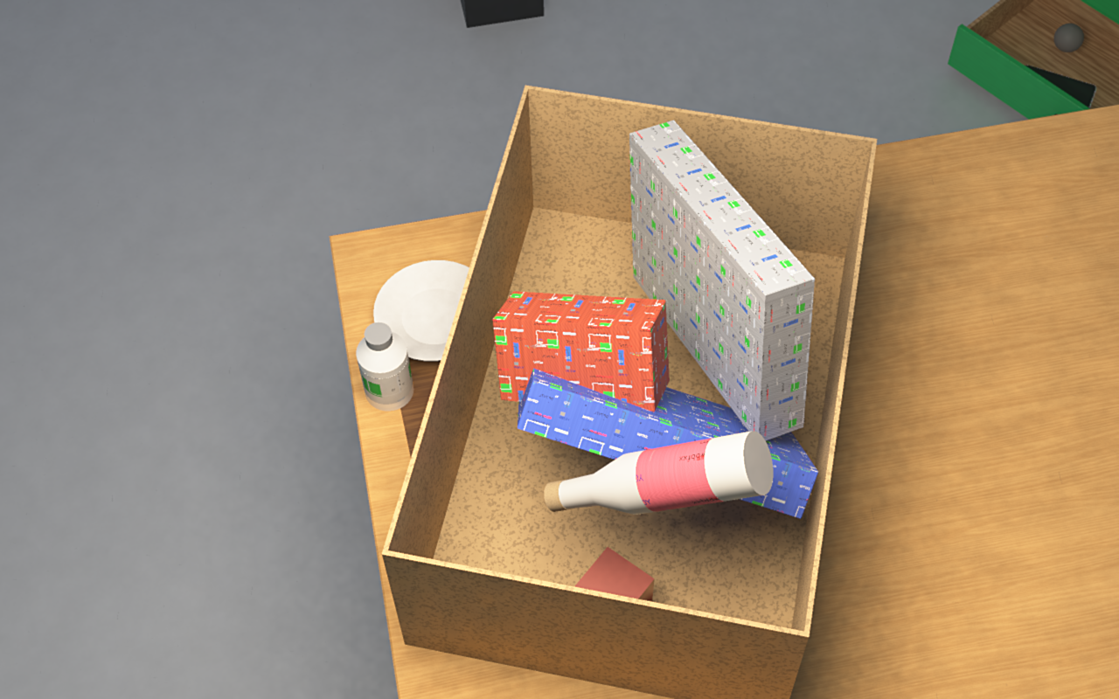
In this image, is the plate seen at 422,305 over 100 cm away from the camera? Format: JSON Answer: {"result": true}
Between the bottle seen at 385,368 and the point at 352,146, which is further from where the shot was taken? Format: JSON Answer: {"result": "point at 352,146"}
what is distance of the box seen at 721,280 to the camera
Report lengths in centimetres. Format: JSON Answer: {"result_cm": 152}
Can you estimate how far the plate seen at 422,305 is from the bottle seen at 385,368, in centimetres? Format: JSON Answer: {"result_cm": 17}
